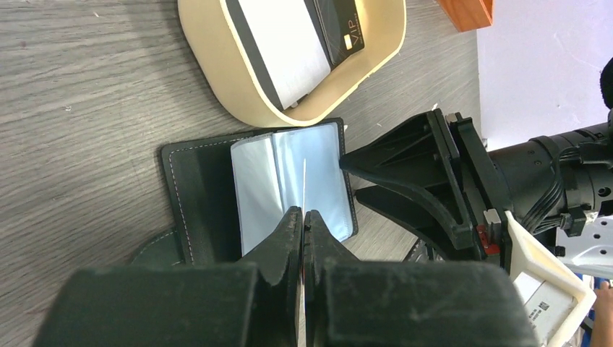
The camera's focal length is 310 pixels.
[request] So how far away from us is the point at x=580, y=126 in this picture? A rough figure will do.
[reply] 0.59 m or so.
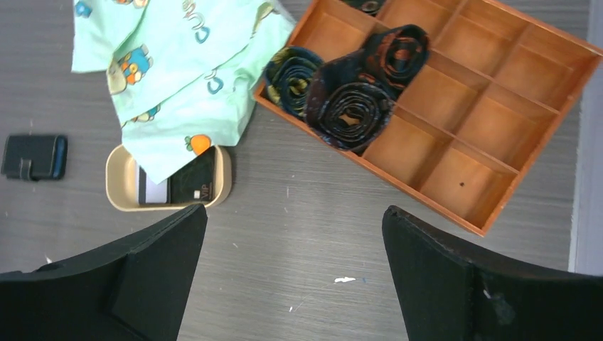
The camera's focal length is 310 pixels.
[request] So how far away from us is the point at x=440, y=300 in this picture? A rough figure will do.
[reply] 0.09 m or so.
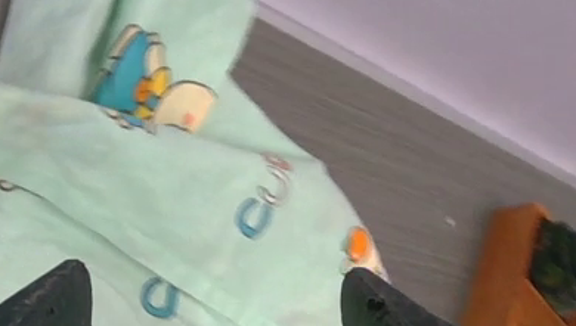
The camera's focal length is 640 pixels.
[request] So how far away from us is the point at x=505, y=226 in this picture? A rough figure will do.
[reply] 0.63 m or so.
